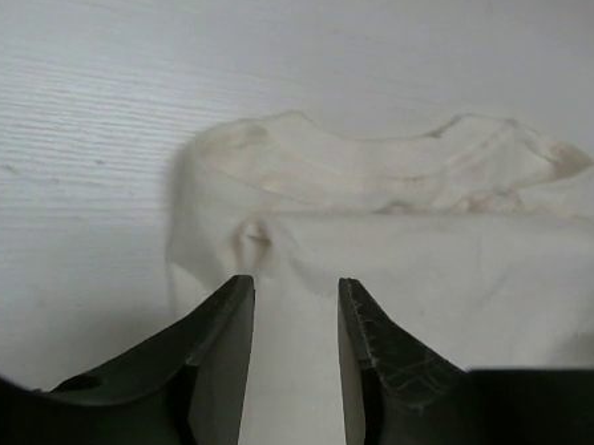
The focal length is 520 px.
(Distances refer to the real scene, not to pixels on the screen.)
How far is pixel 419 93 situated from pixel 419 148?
0.03m

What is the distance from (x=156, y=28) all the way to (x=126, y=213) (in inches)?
3.44

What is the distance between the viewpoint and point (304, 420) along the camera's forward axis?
0.899ft

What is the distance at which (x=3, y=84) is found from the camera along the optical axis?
222mm

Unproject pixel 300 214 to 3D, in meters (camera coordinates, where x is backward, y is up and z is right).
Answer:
(-0.274, 0.004, 0.002)

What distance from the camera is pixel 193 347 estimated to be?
92 millimetres

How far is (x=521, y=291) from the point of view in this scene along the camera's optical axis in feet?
1.10

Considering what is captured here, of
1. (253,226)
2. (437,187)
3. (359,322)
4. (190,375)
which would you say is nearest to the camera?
(190,375)

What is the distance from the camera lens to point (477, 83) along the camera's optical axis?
321 millimetres

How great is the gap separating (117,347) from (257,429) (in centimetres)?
8.2

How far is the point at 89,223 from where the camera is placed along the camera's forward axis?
235mm

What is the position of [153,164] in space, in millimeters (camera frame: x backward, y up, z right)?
(-246, 27, -67)

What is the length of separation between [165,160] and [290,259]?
0.08m

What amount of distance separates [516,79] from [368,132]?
0.12 metres

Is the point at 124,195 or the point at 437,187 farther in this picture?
the point at 437,187

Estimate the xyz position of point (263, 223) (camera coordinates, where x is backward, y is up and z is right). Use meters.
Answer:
(-0.266, -0.001, -0.017)

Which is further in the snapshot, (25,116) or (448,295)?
(448,295)

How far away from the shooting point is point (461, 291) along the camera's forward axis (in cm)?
31.5

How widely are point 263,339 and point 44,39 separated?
0.17 metres

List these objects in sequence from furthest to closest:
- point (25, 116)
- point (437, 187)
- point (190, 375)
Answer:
point (437, 187), point (25, 116), point (190, 375)

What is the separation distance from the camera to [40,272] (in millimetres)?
227

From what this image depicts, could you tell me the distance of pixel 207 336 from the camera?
97mm

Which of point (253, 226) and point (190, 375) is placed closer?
point (190, 375)
